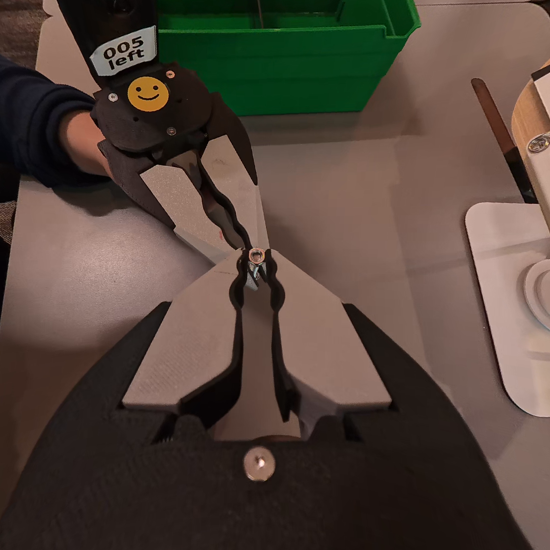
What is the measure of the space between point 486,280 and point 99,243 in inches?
16.24

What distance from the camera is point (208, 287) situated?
101 mm

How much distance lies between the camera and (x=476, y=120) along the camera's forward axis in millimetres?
380

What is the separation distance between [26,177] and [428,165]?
0.473 m

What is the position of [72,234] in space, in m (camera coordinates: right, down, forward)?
(-0.216, -0.042, 0.272)

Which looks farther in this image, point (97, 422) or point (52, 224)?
point (52, 224)

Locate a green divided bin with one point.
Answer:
(284, 59)

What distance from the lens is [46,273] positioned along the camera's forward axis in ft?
0.843

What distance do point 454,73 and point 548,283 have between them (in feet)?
1.023

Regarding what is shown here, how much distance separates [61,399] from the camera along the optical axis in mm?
227

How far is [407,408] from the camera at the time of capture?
2.56 inches

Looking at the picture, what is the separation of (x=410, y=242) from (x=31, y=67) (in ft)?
6.237

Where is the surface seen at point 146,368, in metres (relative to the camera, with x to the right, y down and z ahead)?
(-0.035, 0.025, 0.069)

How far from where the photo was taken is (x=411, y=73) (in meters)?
0.394

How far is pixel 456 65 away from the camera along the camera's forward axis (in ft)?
1.337

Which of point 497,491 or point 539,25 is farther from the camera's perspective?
point 539,25

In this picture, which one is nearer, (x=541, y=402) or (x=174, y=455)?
(x=174, y=455)

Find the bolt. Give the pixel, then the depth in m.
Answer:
[255,270], 0.162 m

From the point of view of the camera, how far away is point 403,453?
0.185 ft
